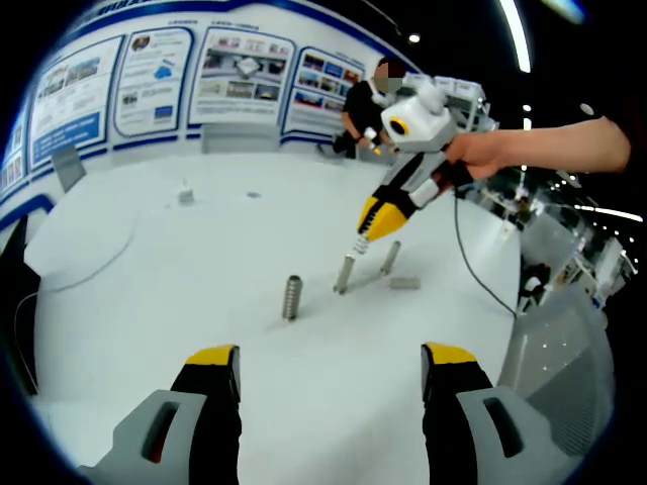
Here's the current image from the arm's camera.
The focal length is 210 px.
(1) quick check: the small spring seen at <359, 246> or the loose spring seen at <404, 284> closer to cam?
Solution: small spring
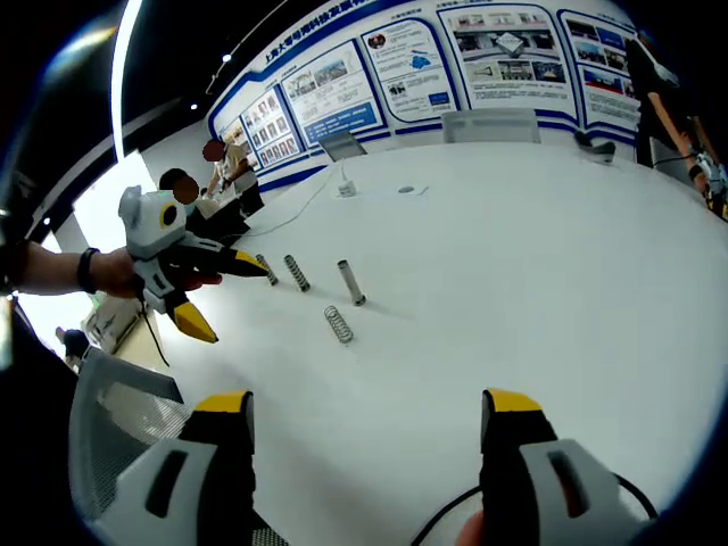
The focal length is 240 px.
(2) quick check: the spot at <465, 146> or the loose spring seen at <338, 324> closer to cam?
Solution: loose spring seen at <338, 324>
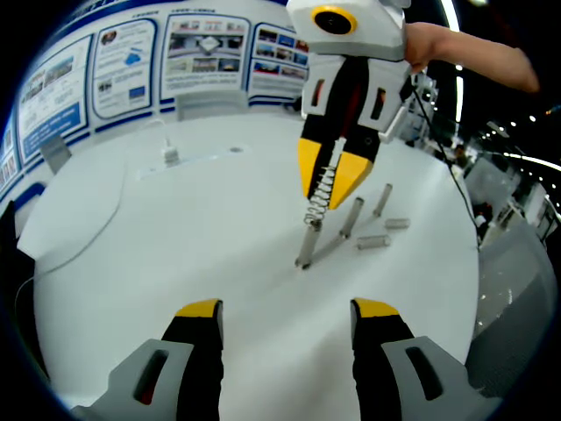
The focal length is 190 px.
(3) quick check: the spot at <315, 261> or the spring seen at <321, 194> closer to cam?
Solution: spring seen at <321, 194>
